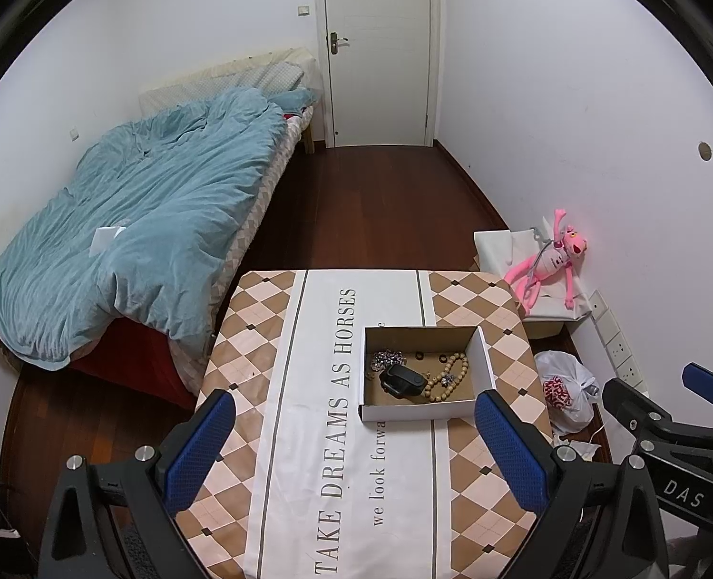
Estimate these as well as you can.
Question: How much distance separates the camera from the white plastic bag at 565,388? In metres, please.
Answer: about 0.64 m

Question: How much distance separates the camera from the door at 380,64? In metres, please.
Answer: about 1.80 m

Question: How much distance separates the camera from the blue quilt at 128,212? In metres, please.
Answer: about 0.69 m

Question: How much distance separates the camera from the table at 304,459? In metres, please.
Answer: about 0.35 m

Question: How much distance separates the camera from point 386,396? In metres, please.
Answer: about 0.41 m

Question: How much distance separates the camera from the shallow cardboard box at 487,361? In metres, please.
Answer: about 0.37 m

